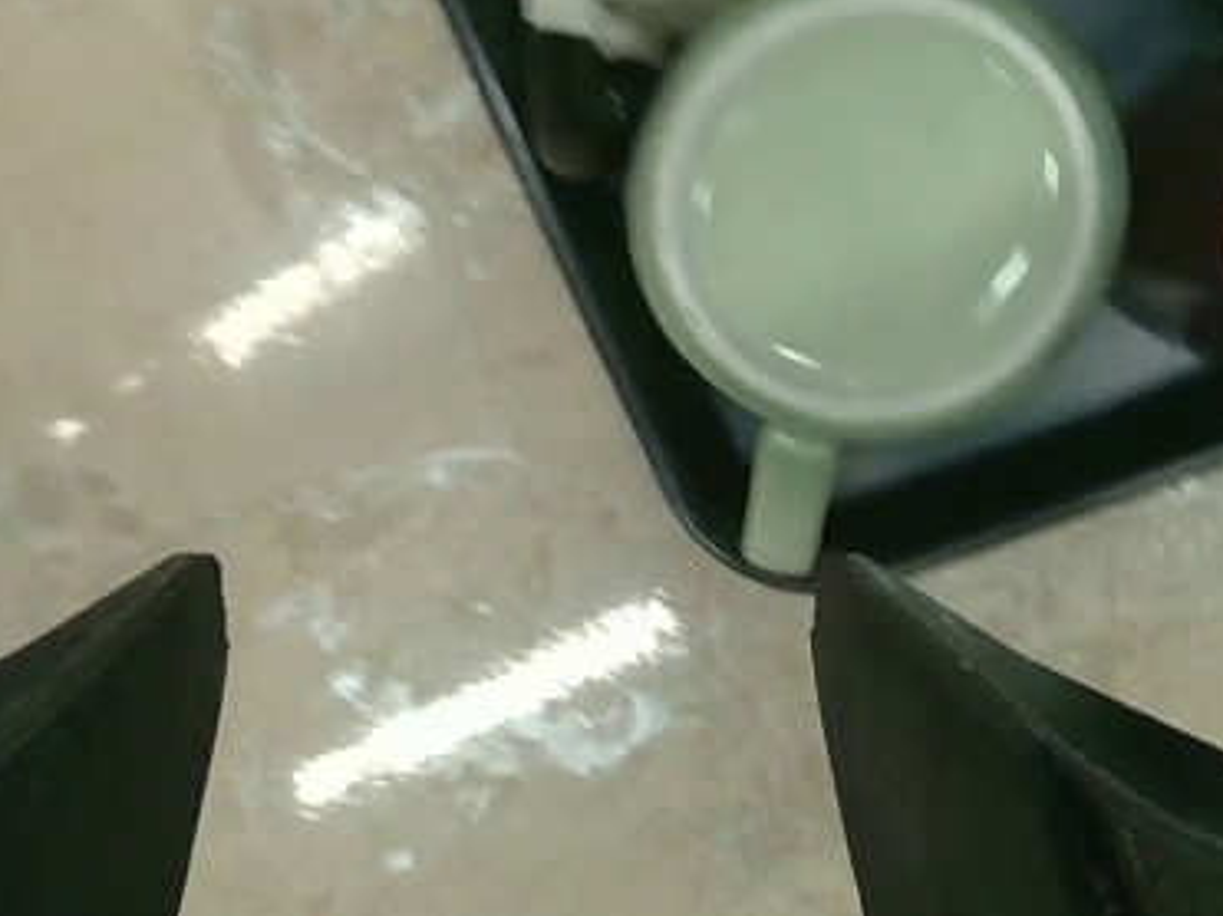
Does the pale green ceramic mug at (881,166) measure less than 0.17 metres from side to side? Answer: Yes
